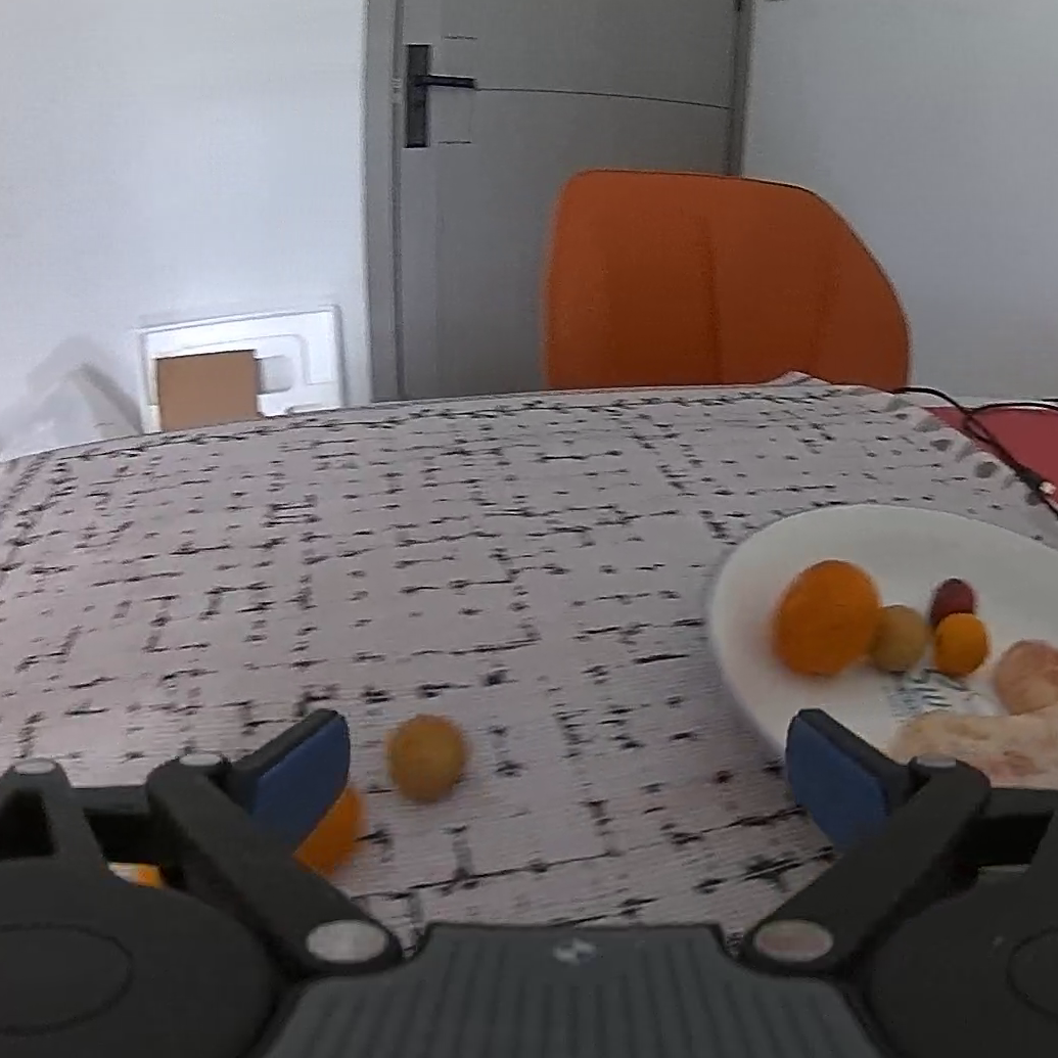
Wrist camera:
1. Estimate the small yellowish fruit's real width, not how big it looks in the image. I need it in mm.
Approx. 26 millimetres.
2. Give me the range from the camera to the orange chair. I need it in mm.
Approx. 829 millimetres.
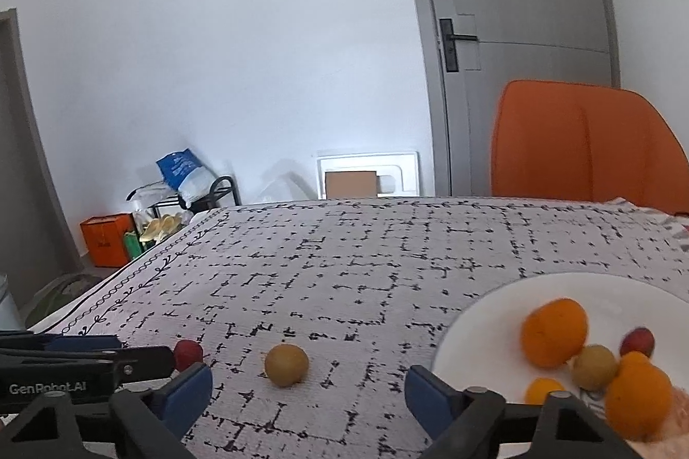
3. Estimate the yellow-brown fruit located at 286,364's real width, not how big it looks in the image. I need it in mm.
Approx. 28 millimetres.
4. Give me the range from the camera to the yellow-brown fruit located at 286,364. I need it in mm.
Approx. 228 millimetres.
